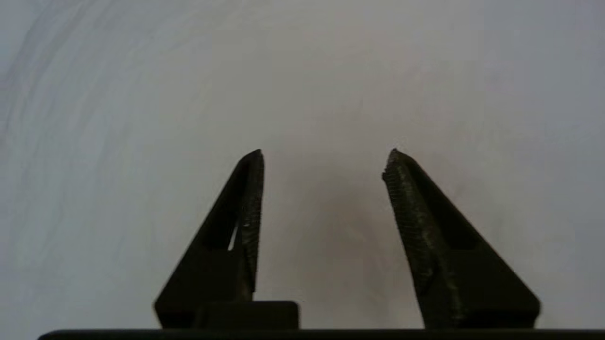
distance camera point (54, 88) 20.0 cm
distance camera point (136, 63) 19.2 cm
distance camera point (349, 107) 17.0 cm
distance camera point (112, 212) 18.5 cm
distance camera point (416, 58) 17.4 cm
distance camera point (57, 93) 19.9 cm
